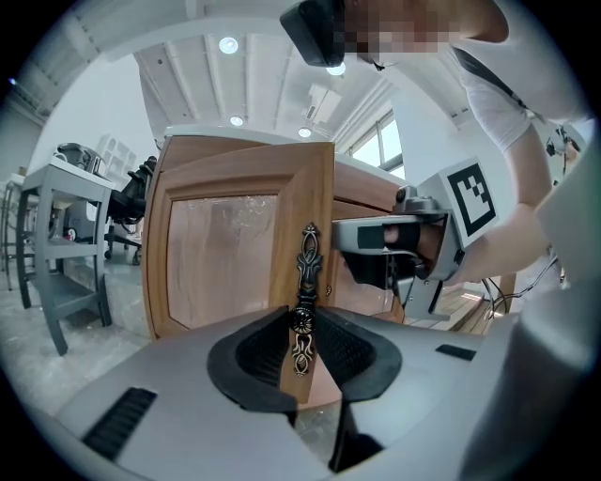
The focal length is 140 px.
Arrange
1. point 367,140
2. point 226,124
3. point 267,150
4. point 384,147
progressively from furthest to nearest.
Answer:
point 226,124, point 367,140, point 384,147, point 267,150

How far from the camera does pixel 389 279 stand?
0.161 metres

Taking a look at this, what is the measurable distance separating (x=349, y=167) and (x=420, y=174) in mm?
3332

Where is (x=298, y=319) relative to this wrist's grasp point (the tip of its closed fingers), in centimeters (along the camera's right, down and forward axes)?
(-1.0, 1.3, -0.3)

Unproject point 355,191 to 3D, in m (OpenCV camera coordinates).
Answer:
(0.115, -0.100, 0.275)

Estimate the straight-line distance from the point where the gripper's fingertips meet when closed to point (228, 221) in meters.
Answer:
0.119

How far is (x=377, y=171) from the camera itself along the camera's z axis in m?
0.287

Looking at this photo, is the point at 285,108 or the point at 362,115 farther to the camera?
the point at 285,108

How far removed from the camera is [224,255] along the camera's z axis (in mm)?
146

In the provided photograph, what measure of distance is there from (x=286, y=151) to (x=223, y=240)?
0.381 ft

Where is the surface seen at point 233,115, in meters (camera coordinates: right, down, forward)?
(-3.338, -6.242, 5.347)

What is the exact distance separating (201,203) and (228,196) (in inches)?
1.56

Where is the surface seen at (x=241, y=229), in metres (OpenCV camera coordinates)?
(-0.062, -0.010, 0.145)

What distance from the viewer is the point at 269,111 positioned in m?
5.241

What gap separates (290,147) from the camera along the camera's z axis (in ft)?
0.430

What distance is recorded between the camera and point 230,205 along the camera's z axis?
146 millimetres

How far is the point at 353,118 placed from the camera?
158.85 inches

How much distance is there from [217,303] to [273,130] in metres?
8.795

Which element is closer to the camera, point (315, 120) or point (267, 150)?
point (267, 150)

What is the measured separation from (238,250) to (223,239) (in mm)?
23

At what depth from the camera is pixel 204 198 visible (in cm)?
14.9

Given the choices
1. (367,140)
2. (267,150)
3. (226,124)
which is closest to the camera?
(267,150)

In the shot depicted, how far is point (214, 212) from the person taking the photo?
0.484ft

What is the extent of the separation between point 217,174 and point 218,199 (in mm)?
29

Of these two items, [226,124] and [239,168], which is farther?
[226,124]

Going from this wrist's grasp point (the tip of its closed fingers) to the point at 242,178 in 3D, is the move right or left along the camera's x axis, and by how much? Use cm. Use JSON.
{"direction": "left", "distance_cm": 6.9}
